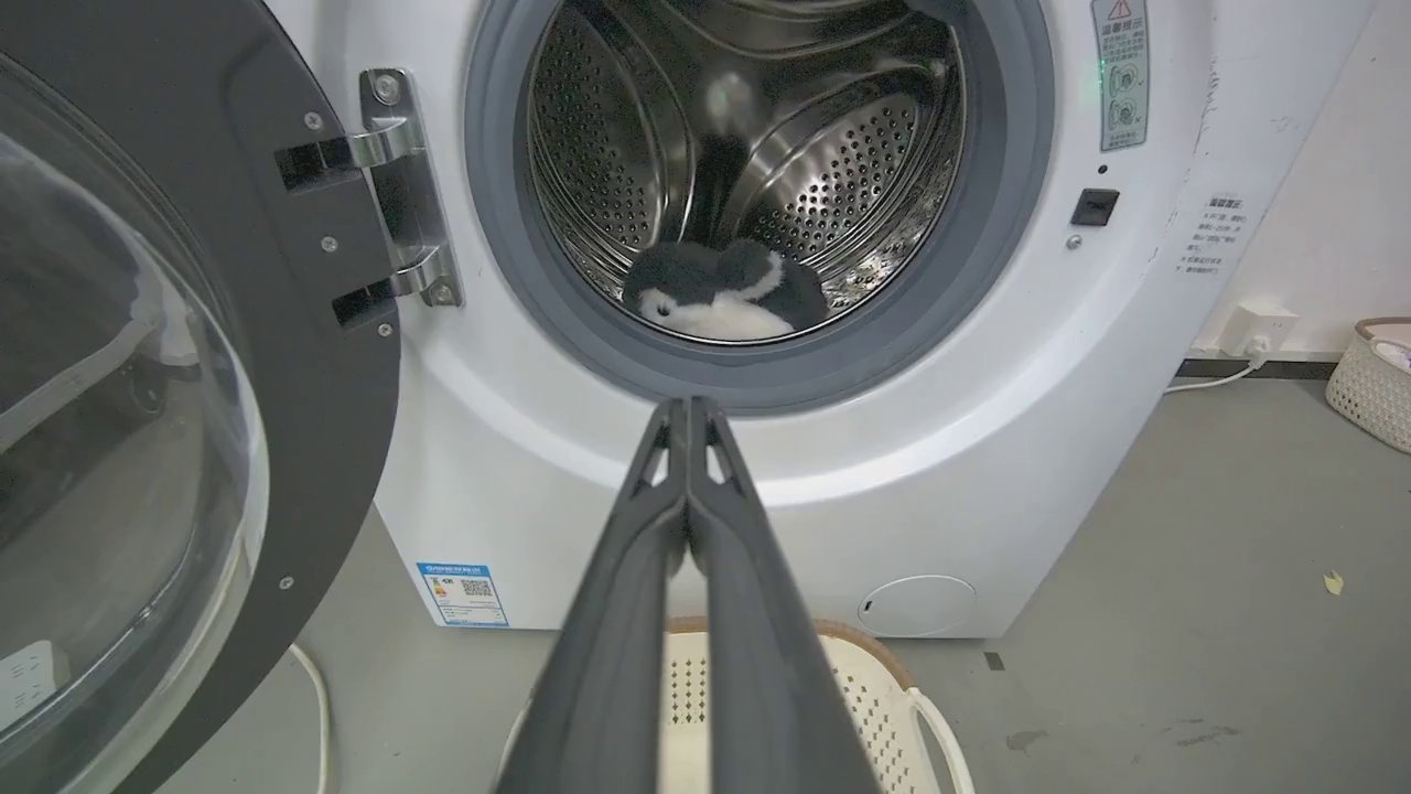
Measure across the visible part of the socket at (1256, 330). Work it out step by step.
Actual span ≈ 10.6 cm
Endpoints: (1241, 358), (1271, 304)
Span in pixels = √((1271 - 1241)² + (358 - 304)²) = 62 px
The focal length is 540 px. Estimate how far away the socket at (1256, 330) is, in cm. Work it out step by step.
Depth = focal length · actual span / span in pixels = 540 · 10.6 / 62 = 92.3 cm
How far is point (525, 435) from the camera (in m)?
0.419
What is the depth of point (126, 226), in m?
0.207
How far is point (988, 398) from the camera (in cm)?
39.6
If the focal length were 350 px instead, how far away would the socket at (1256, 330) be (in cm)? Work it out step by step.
Depth = focal length · actual span / span in pixels = 350 · 10.6 / 62 = 59.8 cm
